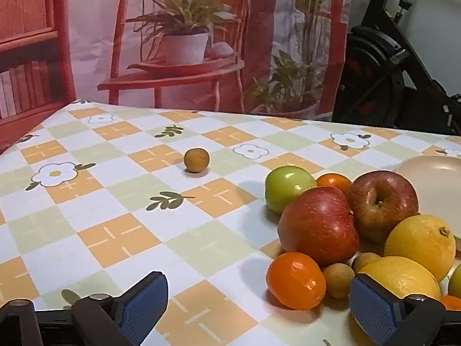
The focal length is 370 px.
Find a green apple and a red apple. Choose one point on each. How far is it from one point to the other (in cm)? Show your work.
Green apple: pixel (285, 182), depth: about 32.2 cm
Red apple: pixel (318, 224), depth: about 25.6 cm
Gap in the image plane: about 3.6 cm
Depth gap = 32.2 - 25.6 = 6.6 cm
Total distance = sqrt(gap in the image plane^2 + depth gap^2) = sqrt(3.6^2 + 6.6^2) = 7.5 cm
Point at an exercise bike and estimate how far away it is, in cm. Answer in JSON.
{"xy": [375, 95], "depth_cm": 141.2}
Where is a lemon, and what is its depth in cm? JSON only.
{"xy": [424, 240], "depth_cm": 23.5}
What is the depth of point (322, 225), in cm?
25.5
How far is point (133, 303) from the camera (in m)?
0.11
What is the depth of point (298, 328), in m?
0.23
